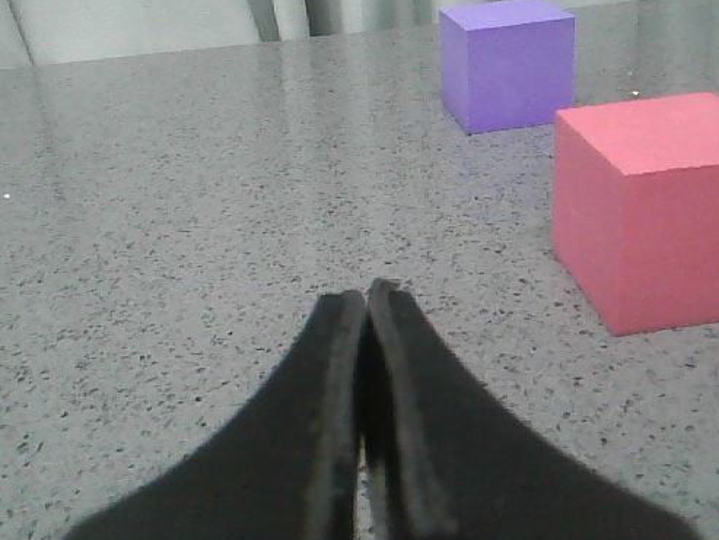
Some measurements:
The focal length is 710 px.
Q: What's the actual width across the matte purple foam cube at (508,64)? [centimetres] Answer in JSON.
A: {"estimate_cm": 8.1}
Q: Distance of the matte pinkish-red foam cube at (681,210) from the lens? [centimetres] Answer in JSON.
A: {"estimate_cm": 21.8}
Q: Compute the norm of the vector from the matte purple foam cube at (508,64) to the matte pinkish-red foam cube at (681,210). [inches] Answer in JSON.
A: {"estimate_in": 7.2}
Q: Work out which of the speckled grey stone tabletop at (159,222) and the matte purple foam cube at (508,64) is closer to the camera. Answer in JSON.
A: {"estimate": "speckled grey stone tabletop"}
